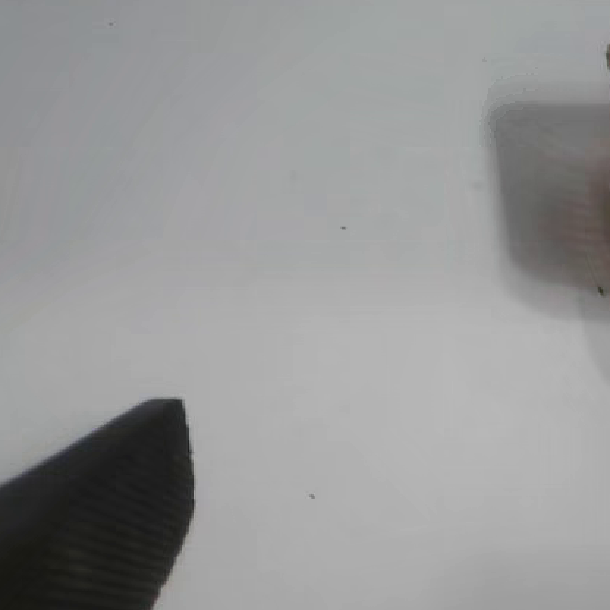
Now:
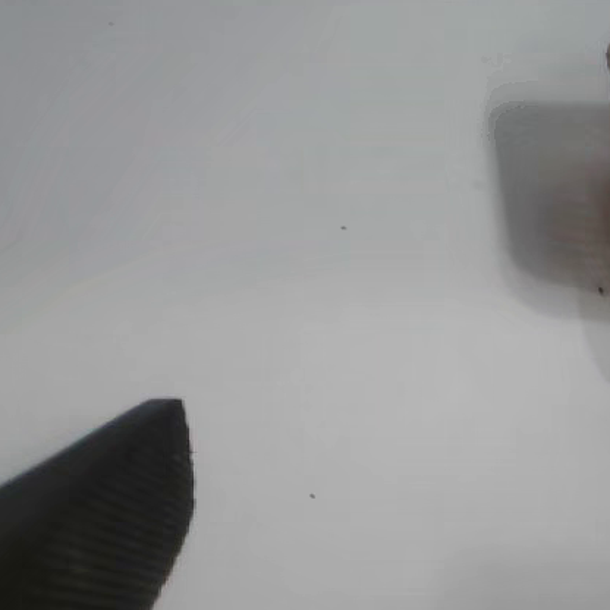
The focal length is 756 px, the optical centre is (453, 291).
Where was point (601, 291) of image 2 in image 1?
[601, 291]
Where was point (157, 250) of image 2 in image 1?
[156, 250]
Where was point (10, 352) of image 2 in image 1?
[9, 353]
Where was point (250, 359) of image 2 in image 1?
[249, 360]
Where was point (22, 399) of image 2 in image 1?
[21, 400]
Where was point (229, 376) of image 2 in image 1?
[228, 376]
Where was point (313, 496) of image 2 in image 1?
[312, 497]
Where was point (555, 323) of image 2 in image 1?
[555, 323]
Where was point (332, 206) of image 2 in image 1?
[331, 206]
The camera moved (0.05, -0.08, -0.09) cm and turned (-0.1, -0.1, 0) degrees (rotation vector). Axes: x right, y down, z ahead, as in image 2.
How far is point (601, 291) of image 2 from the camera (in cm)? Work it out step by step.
Match in image 1: (601, 291)
Lens distortion: small
Without the rotation = (601, 291) rotated by (0.1, 0.1, 0) degrees = (602, 290)
Shift in x = 602 - 601 = 1 px, too small to triangulate
Depth by eye: about 46.6 cm
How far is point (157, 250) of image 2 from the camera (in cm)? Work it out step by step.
Match in image 1: (156, 250)
Lens distortion: small
Without the rotation = (156, 250) rotated by (0.1, 0.1, 0) degrees = (157, 249)
Shift in y = 249 - 250 = -1 px, too small to triangulate
Depth by eye: about 46.4 cm
